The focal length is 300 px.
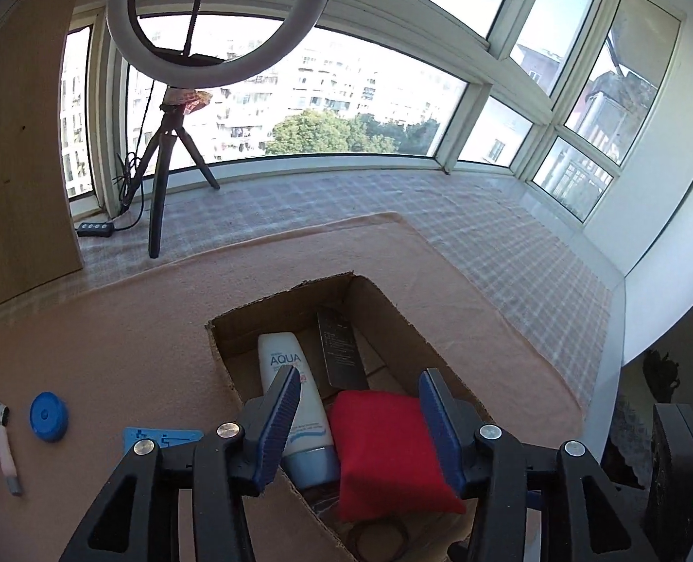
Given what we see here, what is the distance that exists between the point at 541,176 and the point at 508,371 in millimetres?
1387

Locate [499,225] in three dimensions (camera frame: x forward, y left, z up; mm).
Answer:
(716, -407, 153)

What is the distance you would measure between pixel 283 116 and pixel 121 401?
54.1cm

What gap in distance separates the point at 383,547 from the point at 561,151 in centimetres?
168.0

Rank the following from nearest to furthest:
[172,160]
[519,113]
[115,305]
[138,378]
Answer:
1. [138,378]
2. [115,305]
3. [172,160]
4. [519,113]

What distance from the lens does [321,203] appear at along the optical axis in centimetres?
52.3

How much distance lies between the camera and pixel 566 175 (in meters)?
1.151

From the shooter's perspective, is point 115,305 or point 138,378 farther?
point 115,305

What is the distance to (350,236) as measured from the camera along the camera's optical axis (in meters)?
0.468

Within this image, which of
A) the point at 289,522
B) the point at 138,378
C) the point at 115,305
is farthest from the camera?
the point at 115,305

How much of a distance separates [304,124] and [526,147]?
120.5 cm

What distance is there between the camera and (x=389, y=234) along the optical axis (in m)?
0.501

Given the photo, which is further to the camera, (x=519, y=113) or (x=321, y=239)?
(x=519, y=113)

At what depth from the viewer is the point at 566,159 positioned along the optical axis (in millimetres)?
1121

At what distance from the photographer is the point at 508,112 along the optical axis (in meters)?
0.929

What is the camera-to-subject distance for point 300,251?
410mm

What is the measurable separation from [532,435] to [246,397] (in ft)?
1.117

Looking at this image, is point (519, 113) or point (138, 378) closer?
point (138, 378)

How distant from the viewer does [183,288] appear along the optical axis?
314 millimetres

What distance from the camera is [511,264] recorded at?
1.894 feet

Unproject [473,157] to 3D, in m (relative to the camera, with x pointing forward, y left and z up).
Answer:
(1.033, -0.494, 0.496)

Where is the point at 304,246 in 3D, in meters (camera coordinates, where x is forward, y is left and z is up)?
(0.420, 0.059, 0.049)

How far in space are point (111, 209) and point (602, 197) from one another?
1749mm
